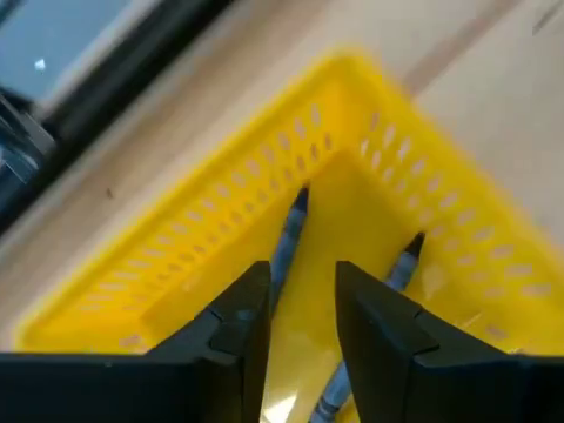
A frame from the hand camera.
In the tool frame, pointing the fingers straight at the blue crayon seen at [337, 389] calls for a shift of 2 cm to the right and 6 cm down.
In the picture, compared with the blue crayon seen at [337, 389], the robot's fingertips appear higher.
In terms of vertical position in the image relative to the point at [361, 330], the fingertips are further up.
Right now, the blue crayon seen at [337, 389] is 7 cm from the gripper tips.
